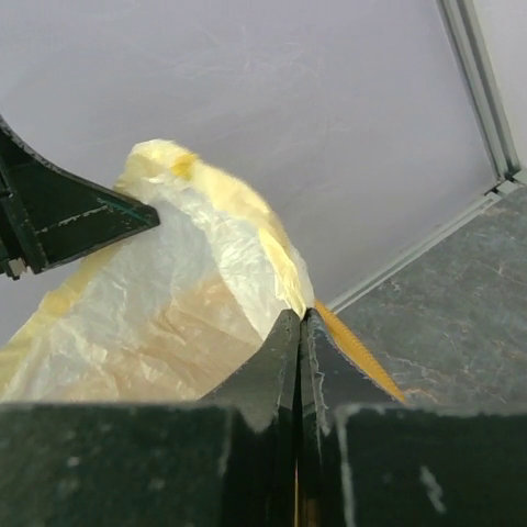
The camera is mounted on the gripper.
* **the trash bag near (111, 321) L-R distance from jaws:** 11.7 centimetres left
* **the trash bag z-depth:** 29.1 centimetres
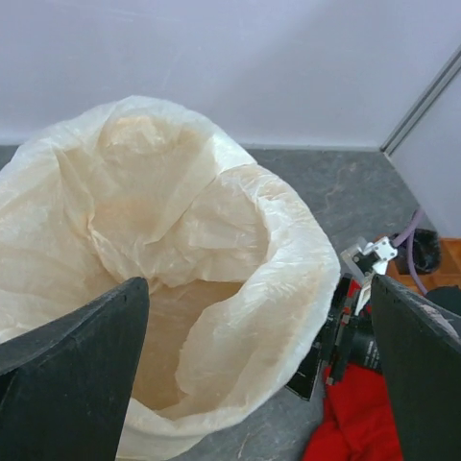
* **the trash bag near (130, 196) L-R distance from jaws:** 13.3 centimetres left
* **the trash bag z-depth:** 42.6 centimetres
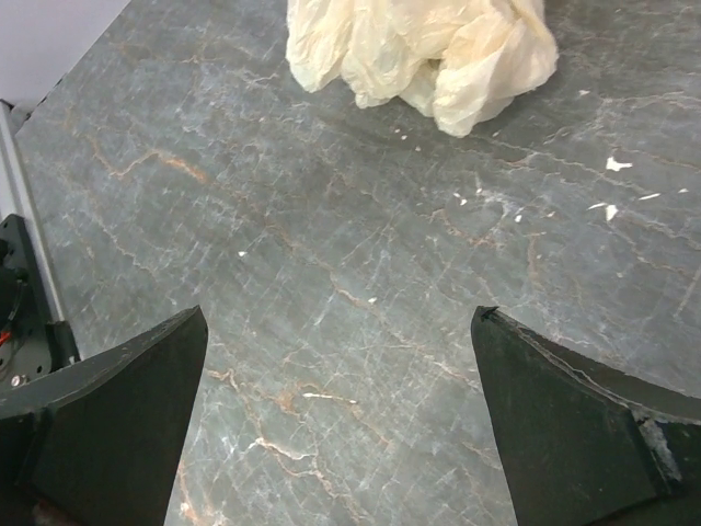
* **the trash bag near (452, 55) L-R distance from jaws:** 5.3 centimetres right
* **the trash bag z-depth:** 21.9 centimetres
